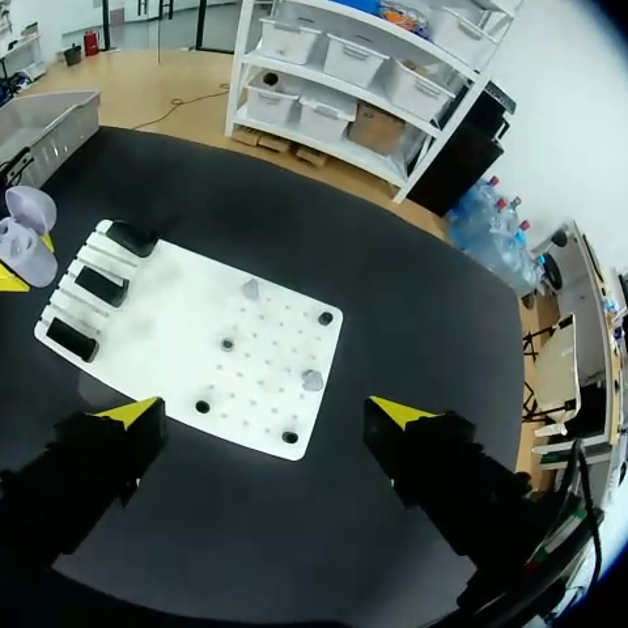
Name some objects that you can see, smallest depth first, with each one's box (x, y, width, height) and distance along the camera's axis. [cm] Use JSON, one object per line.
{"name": "yellow paper piece", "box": [93, 398, 67, 31], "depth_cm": 7.9}
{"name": "white pegboard", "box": [35, 221, 308, 240], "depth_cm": 24.7}
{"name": "white storage bin", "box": [385, 61, 70, 59], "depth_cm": 87.9}
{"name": "white metal shelf", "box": [243, 47, 198, 90], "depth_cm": 98.9}
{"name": "white storage bin", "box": [300, 85, 57, 58], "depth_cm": 119.2}
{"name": "white storage bin", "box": [246, 73, 55, 51], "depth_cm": 123.0}
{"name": "cardboard box", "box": [348, 101, 58, 55], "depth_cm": 130.2}
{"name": "white metal shelf", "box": [234, 106, 173, 81], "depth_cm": 141.9}
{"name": "cardboard box", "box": [294, 147, 34, 22], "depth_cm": 145.9}
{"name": "cardboard box", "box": [258, 133, 34, 20], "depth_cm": 146.1}

